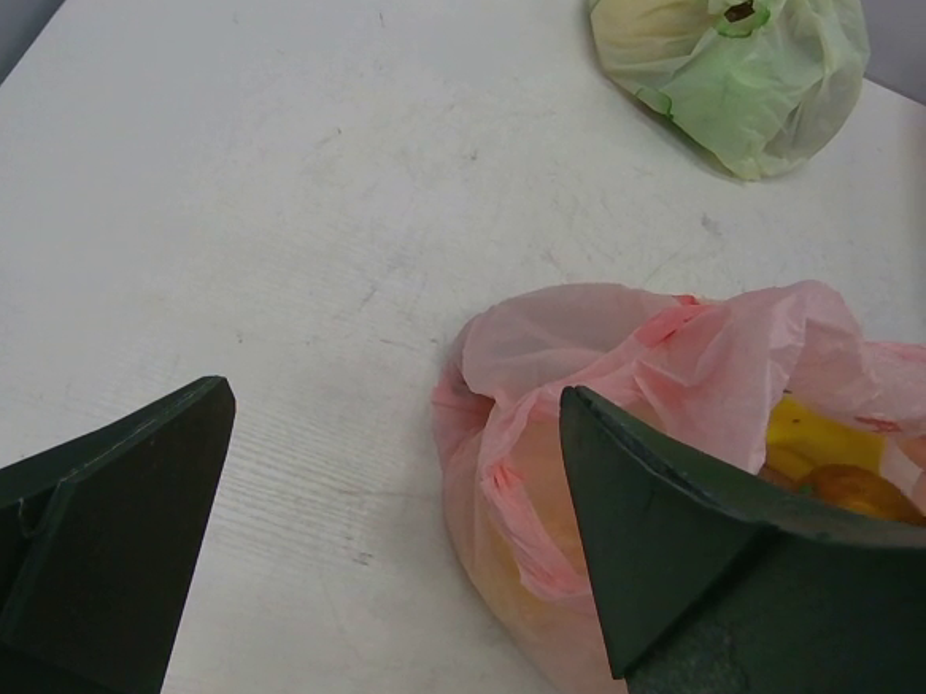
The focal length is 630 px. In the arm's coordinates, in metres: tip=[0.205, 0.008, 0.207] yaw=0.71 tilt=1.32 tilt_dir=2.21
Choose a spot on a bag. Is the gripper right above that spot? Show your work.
Bag: pixel (733, 32)
Spot straight below the gripper: (306, 507)
Gap right in the picture ≈ 0.266 m
Gap up in the picture ≈ 0.331 m
Picture right, in the arm's axes = (cos(yaw), sin(yaw)) = (cos(0.71), sin(0.71)) = (0.758, 0.652)
Picture up, in the arm's axes = (-sin(yaw), cos(yaw)) = (-0.652, 0.758)
Move = gap right × picture right + gap up × picture up = 0.266 × (0.758, 0.652) + 0.331 × (-0.652, 0.758) = (-0.014, 0.424) m
Goal = tip + move = (0.205, 0.008) + (-0.014, 0.424) = (0.191, 0.432) m
Distance to move = √((-0.014)² + 0.424²) = 0.424 m
Lined up (within 0.02 m)? 0.424 ≥ 0.02, so no
